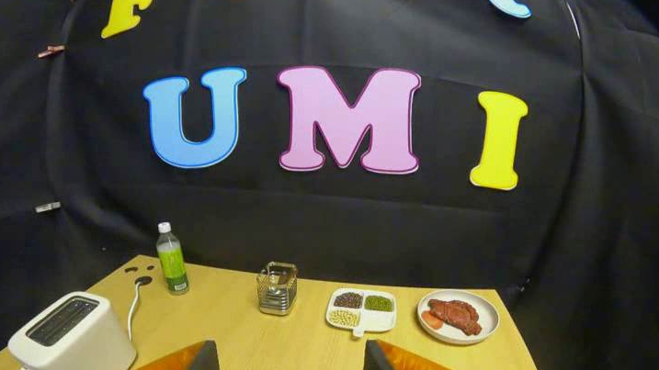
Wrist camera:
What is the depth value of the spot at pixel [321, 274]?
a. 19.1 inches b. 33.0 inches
b. 33.0 inches

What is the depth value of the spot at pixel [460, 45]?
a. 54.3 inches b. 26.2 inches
b. 26.2 inches

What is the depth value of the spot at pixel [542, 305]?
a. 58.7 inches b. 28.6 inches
b. 28.6 inches

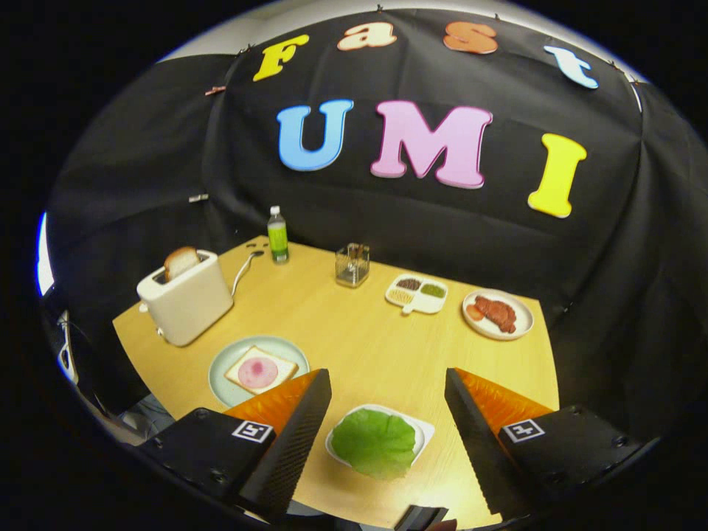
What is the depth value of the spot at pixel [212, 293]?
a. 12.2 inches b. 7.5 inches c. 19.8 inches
c. 19.8 inches

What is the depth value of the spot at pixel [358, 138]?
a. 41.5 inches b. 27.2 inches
b. 27.2 inches

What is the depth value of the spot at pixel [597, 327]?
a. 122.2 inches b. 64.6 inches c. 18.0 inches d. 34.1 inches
c. 18.0 inches

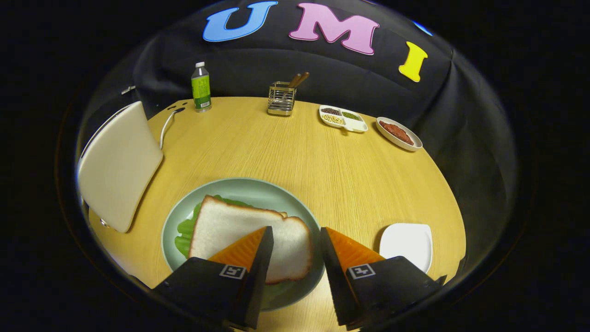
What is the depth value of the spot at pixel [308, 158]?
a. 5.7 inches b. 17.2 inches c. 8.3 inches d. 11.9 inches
d. 11.9 inches

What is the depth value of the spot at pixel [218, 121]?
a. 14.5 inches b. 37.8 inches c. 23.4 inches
a. 14.5 inches

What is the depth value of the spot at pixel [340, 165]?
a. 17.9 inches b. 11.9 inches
b. 11.9 inches

